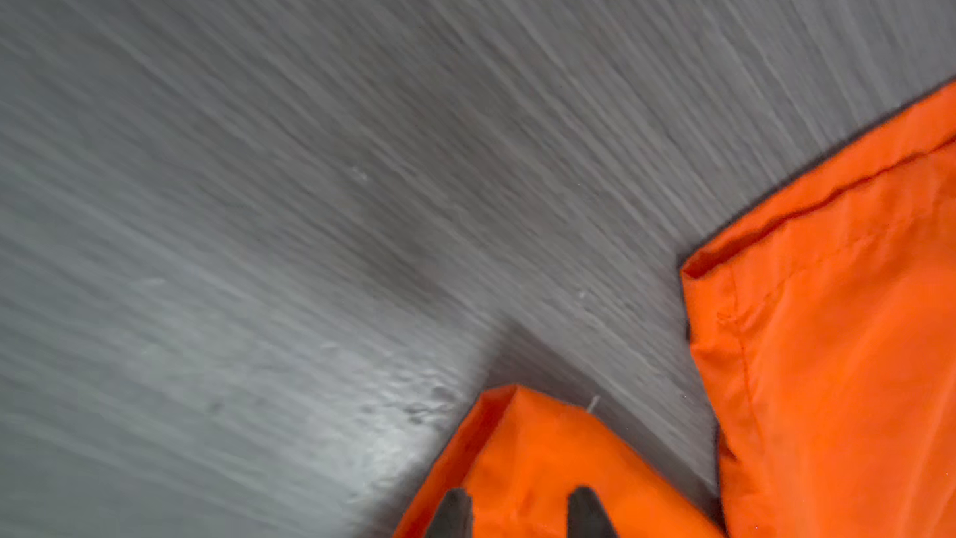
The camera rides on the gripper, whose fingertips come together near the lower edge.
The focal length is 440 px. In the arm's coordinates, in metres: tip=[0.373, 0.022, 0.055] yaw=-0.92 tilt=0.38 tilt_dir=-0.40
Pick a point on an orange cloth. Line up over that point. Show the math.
Orange cloth: pixel (910, 306)
Spot straight below the gripper: (462, 404)
Offset right in the image ≈ 0.176 m
Offset up in the image ≈ 0.012 m
Image right, in the arm's axes = (cos(yaw), sin(yaw)) = (cos(-0.92), sin(-0.92)) = (0.606, -0.796)
Image up, in the arm's axes = (-sin(yaw), cos(yaw)) = (0.796, 0.606)
Move = offset right * image right + offset up * image up = 0.176 * (0.606, -0.796) + 0.012 * (0.796, 0.606) = (0.116, -0.133) m
Goal = tip + move = (0.373, 0.022) + (0.116, -0.133) = (0.489, -0.111) m
Distance to move = sqrt(0.116^2 + (-0.133)^2) = 0.176 m
Lined up already (within 0.02 m)? 0.176 >= 0.02, so no
